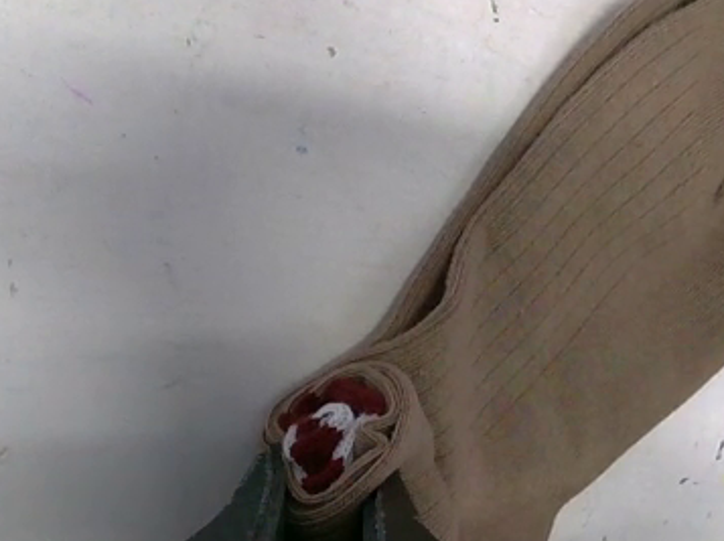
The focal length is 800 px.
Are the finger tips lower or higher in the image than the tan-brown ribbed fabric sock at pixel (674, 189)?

lower

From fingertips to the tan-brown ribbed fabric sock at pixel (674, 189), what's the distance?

4.0 inches

